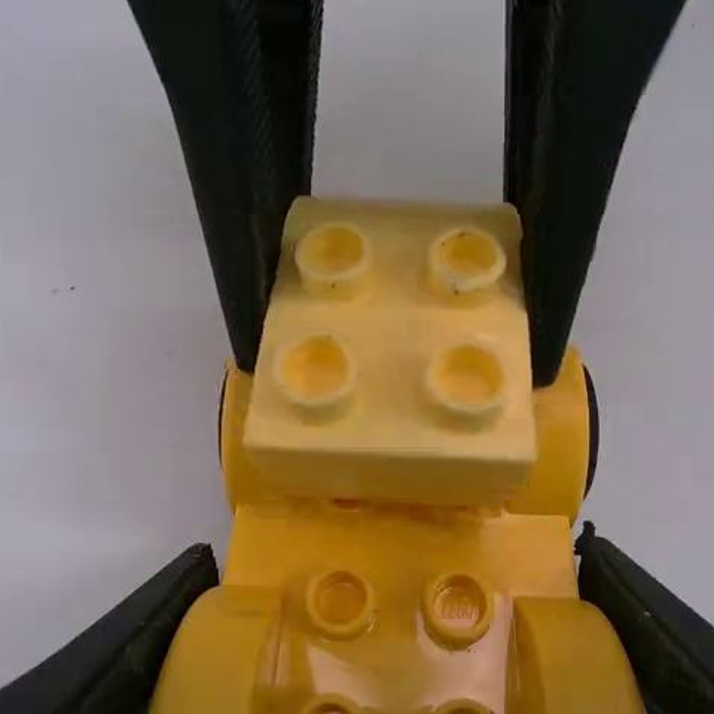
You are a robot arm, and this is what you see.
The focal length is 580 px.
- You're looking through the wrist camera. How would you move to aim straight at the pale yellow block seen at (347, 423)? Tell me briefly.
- Translate 0.6 cm to the left and 3.8 cm up.
